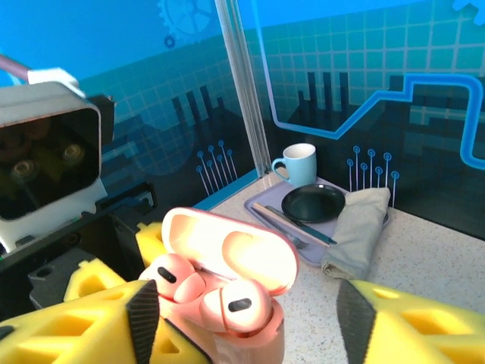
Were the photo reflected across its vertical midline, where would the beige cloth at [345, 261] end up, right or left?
Left.

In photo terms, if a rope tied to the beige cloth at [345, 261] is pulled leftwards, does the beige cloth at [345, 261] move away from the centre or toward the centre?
Toward the centre.

